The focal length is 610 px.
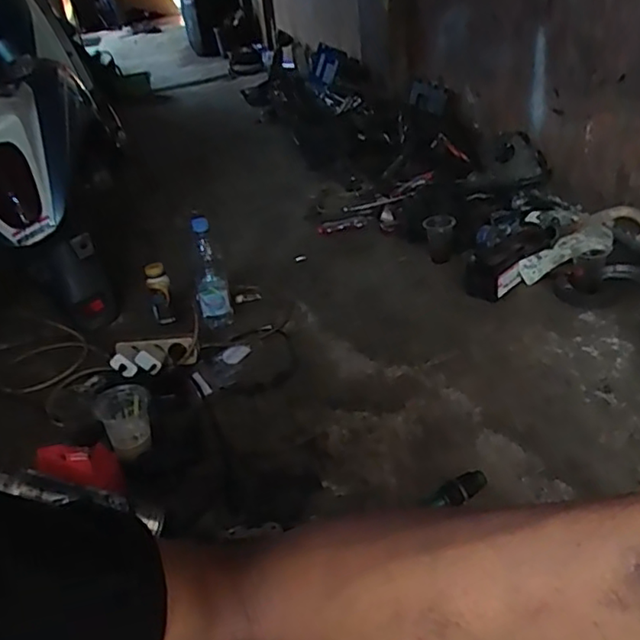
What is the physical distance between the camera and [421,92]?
2.064m

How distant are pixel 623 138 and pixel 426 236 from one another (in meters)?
0.461

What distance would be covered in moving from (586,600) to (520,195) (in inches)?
54.30

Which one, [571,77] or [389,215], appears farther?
[389,215]

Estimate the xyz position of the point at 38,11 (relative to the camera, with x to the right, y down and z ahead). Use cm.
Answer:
(-111.5, -122.1, 240.4)

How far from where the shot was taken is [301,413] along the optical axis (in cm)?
107.7

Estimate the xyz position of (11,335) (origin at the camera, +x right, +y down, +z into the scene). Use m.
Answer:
(-0.723, 0.037, 1.423)

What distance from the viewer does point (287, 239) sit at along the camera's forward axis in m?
1.632

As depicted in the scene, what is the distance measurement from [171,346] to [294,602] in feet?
3.129

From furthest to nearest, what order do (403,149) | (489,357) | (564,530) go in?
(403,149) → (489,357) → (564,530)

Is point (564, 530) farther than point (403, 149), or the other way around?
point (403, 149)

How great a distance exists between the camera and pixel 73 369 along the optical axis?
121.7cm

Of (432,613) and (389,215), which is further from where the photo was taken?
(389,215)

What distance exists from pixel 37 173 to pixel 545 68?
1.200m

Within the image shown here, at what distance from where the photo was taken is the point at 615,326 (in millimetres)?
1121

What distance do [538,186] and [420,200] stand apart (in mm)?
307

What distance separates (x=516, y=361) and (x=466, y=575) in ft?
2.775

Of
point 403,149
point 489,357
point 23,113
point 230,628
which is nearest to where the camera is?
point 230,628

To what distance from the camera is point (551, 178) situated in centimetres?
154.7

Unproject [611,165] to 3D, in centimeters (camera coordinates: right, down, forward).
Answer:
(64.8, -34.4, 134.9)

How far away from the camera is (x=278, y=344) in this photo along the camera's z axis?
4.111 feet

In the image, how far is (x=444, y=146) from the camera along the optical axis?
183.2cm

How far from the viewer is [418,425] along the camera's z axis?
3.348 feet
